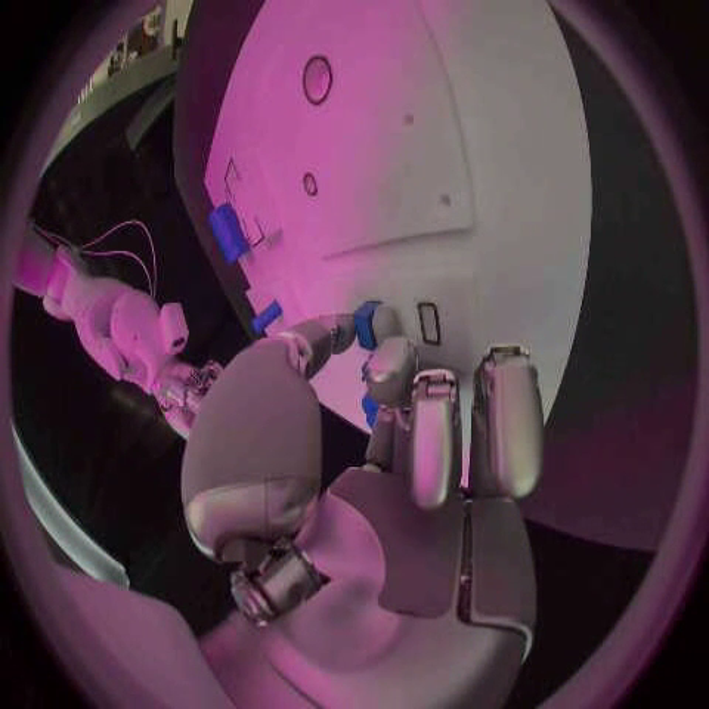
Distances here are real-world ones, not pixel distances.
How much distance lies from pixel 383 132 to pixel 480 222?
5.5 centimetres

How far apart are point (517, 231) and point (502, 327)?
0.04 m

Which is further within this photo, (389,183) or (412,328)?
(412,328)

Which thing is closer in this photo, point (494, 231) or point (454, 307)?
point (494, 231)

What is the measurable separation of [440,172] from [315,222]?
90mm

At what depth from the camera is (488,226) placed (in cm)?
7.1

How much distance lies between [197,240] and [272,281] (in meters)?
0.49

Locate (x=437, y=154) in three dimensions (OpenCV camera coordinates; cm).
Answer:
(3.3, -6.6, 6.3)

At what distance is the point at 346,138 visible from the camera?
0.08 meters

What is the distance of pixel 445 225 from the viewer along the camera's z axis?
0.08 metres

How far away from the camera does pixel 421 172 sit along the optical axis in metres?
0.07

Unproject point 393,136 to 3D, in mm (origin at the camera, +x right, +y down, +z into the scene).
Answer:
(16, -78, 68)

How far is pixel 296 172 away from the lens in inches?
4.49

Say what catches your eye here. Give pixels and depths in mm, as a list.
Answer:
- small blue peg (367, 324): 126 mm

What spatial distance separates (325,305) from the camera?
18.4cm

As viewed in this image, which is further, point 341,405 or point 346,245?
point 341,405

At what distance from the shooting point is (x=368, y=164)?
83 mm

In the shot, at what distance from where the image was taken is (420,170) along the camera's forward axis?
7.1cm
